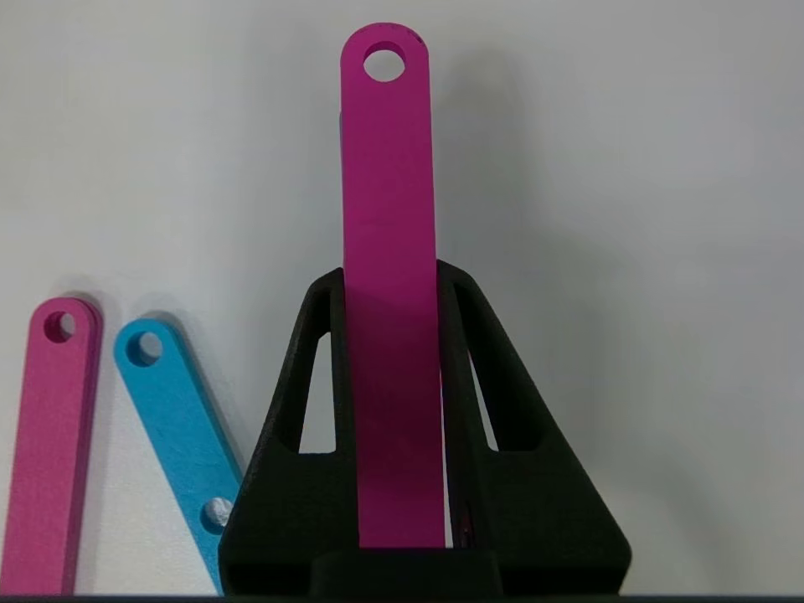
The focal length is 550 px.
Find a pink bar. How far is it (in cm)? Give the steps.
Pixel: (389, 168)
Endpoints: (344, 287), (437, 284)
Size in pixels = sqrt((437 - 344)^2 + (287 - 284)^2) = 93 px
True size ≈ 2.0 cm
Depth = focal length * true size / size in pixels = 550 * 2.0 / 93 = 11.8 cm
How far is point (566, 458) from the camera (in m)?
0.080
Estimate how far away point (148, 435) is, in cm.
15.1
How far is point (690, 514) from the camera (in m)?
0.153
